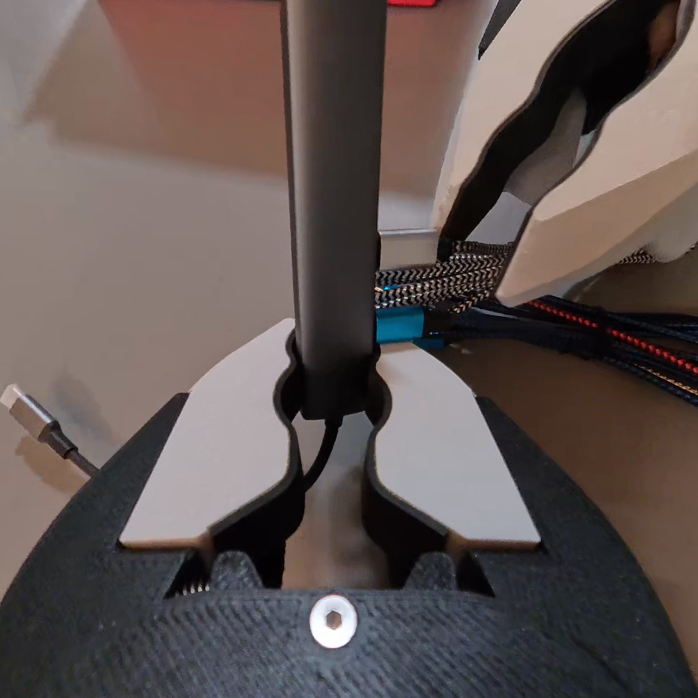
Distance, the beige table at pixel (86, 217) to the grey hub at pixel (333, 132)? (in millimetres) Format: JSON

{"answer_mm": 208}

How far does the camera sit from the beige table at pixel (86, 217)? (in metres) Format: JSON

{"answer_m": 0.225}

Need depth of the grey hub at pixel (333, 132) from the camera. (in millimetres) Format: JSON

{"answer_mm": 84}

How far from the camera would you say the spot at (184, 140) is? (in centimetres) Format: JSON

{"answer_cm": 23.5}

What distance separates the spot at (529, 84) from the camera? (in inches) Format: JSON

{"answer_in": 4.0}

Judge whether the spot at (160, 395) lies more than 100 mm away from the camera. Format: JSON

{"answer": true}

